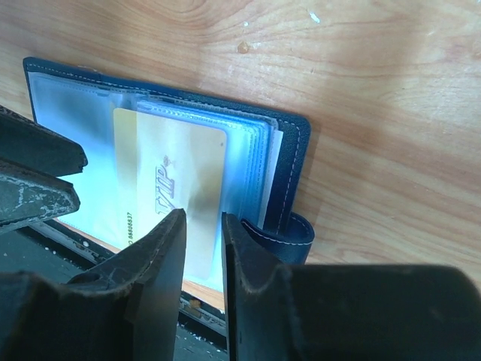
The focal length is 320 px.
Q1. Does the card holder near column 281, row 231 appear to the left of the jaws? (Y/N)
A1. N

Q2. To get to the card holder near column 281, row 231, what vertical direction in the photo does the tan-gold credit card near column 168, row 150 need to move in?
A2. down

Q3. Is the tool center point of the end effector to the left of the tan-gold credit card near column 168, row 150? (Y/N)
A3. N

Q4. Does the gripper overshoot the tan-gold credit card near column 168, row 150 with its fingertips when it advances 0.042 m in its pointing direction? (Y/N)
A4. Y

